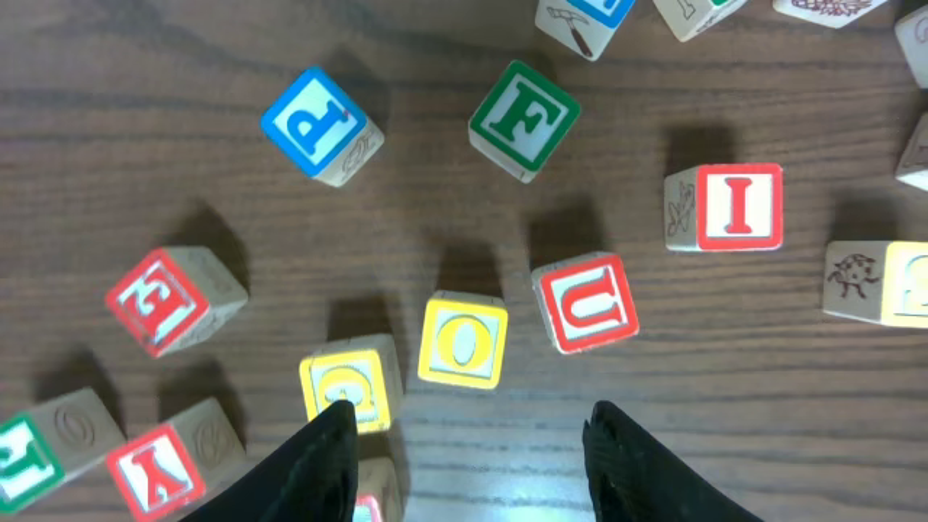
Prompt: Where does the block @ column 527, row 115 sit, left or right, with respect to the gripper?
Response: right

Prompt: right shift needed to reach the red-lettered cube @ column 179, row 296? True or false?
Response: false

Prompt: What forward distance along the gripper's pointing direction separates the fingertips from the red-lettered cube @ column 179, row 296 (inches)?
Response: about 3.0 inches

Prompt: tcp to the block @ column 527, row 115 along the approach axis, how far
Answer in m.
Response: about 0.100 meters

